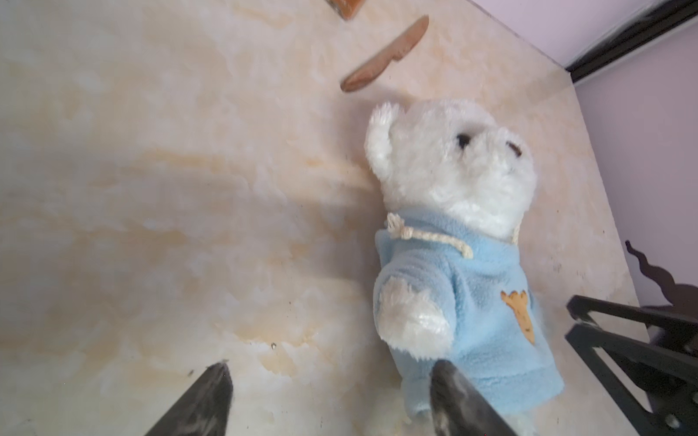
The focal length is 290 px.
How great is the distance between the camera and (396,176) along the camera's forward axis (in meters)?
0.23

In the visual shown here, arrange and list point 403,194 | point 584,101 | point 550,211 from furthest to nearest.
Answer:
point 584,101 > point 550,211 > point 403,194

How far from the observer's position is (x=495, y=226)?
0.21 metres

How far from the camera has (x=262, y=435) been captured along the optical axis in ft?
0.59

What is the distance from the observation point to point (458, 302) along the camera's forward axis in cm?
16.4

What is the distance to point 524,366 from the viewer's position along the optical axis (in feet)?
0.56

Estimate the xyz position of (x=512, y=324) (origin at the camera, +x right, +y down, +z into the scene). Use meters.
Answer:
(0.094, 0.058, 0.179)

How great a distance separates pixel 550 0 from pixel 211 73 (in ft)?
2.15

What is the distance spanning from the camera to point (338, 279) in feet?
0.77

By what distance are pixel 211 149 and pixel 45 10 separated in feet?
0.40

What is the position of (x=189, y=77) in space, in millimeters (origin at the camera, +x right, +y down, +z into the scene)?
(-118, -96, 205)

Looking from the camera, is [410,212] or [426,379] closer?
[426,379]

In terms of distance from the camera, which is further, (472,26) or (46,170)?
(472,26)

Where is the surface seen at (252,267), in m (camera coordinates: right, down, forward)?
(-0.067, 0.032, 0.199)

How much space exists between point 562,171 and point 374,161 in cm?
45.2

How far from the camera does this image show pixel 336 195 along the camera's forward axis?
0.25 meters

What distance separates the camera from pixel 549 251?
0.43 meters

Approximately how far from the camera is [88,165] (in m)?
0.16

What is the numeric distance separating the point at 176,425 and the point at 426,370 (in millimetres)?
135

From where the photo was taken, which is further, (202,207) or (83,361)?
(202,207)

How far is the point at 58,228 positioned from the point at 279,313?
0.440 ft

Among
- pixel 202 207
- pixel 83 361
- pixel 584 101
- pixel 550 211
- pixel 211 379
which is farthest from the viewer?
pixel 584 101

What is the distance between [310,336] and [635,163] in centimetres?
76.3
